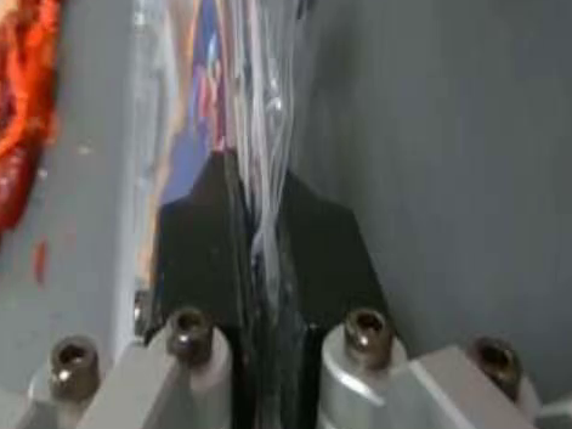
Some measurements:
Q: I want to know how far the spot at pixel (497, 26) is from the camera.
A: 6.2 in
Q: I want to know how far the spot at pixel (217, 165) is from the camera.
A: 5.1 in
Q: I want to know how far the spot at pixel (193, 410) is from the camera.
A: 3.5 in
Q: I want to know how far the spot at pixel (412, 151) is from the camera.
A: 6.5 in
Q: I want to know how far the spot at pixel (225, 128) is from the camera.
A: 5.7 in
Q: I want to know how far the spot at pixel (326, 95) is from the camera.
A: 7.6 in
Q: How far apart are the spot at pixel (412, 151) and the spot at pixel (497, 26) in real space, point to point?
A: 1.2 in
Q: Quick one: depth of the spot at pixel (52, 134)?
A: 13.5 in
